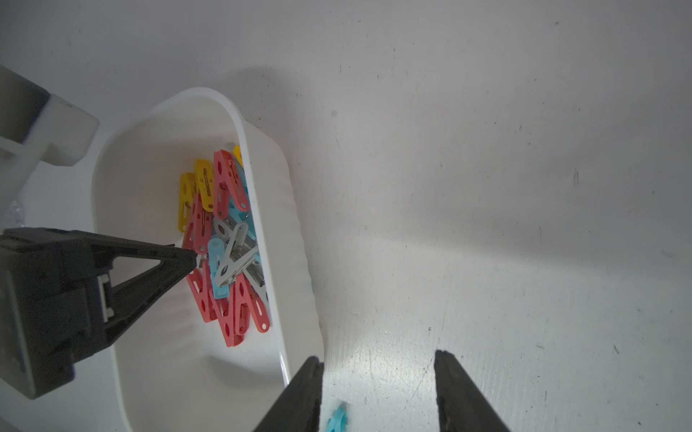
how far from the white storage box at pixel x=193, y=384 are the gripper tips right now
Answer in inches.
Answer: Around 8.3 inches to the white storage box at pixel x=193, y=384.
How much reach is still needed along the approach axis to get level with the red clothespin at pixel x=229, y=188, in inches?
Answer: About 5.3 inches, forward only.
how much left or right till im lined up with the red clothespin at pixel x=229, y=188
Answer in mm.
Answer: From here, 110 millimetres left.
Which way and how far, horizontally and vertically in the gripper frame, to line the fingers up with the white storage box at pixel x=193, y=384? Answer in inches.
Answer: The sideways and vertical offset from the gripper's axis to the white storage box at pixel x=193, y=384 is 5.8 inches left and 5.2 inches down.
